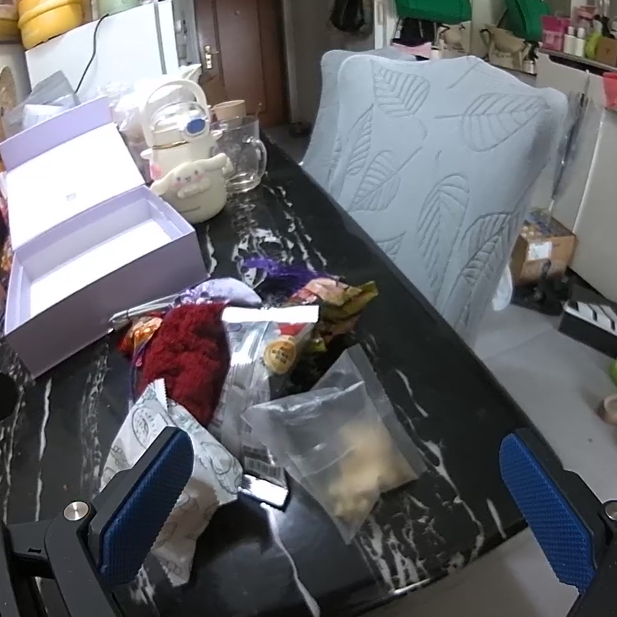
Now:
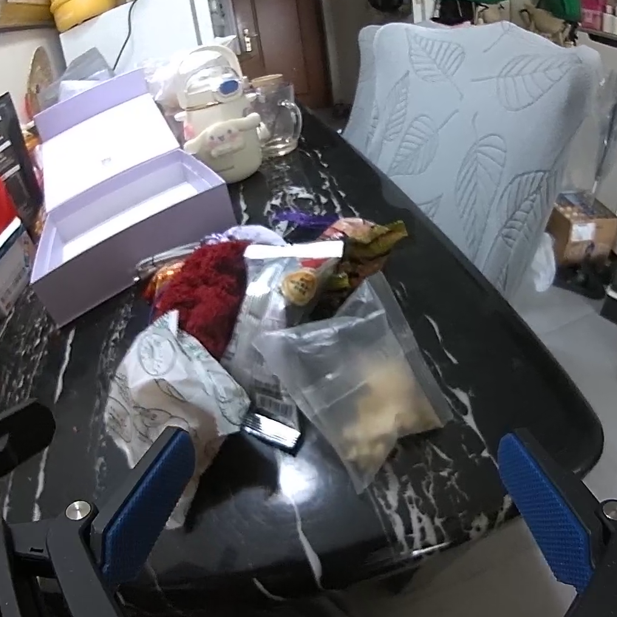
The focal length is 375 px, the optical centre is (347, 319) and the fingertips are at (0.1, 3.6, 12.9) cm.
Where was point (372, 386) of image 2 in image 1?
[354, 451]
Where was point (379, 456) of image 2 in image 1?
[363, 510]
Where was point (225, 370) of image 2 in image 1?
[216, 440]
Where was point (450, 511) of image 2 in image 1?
[429, 552]
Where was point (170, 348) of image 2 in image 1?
[162, 422]
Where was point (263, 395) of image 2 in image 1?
[252, 459]
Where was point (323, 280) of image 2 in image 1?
[301, 346]
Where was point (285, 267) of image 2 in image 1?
[265, 335]
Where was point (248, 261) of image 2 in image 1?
[226, 325]
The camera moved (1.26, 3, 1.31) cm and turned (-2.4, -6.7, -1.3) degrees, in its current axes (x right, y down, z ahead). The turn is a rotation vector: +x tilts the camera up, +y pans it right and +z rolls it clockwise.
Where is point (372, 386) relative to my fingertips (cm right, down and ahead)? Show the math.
In image 1: (354, 451)
Lens distortion: too large to triangulate
Depth by eye ≈ 17.7 cm
Right of the camera = (x - centre x) × depth / focal length = (372 - 347) × 17.7 / 375 = 1.2 cm
Down from the camera = (y - centre y) × depth / focal length = (386 - 319) × 17.7 / 375 = 3.2 cm
Offset = (right, down, depth) - fingertips = (1.2, 3.2, 17.7) - (0.1, 3.6, 12.9) = (1.1, -0.4, 4.8) cm
Between the fingers? no
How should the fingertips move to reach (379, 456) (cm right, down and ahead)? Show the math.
In image 1: (363, 510)
Lens distortion: too large to triangulate
Depth by eye ≈ 17.6 cm
Right of the camera ≈ 1.6 cm
Down from the camera ≈ 6.7 cm
Offset = (right, down, depth) - fingertips = (1.6, 6.7, 17.6) - (0.1, 3.6, 12.9) = (1.5, 3.1, 4.7) cm
Between the fingers? no
